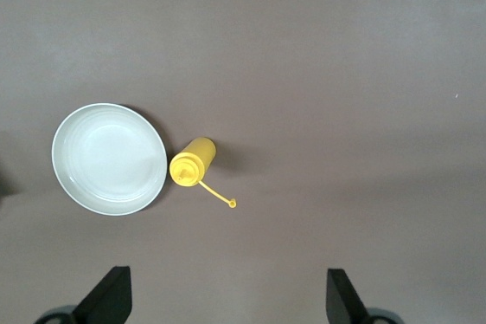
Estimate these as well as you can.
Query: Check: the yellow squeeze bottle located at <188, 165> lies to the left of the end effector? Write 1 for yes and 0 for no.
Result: 1
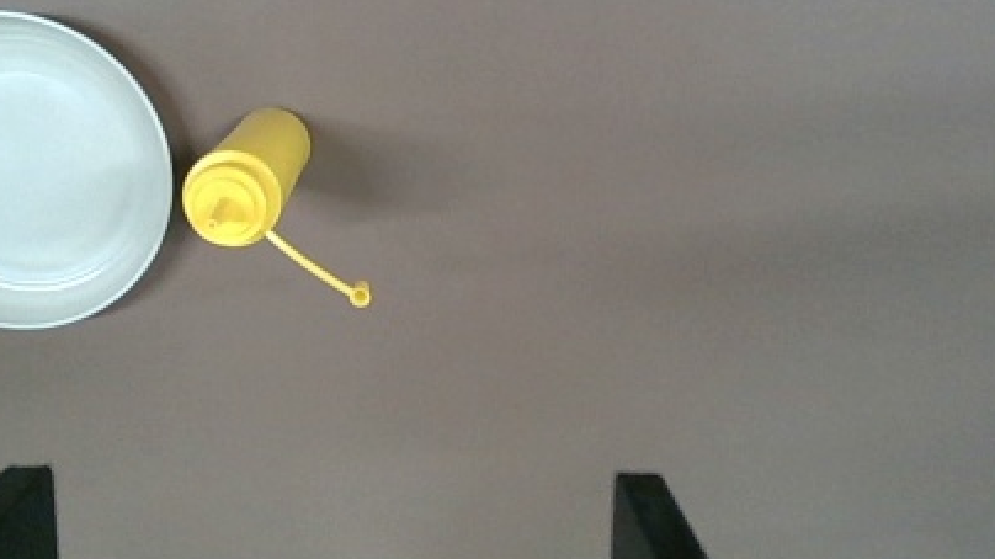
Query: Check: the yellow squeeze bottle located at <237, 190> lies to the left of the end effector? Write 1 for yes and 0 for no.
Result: 1
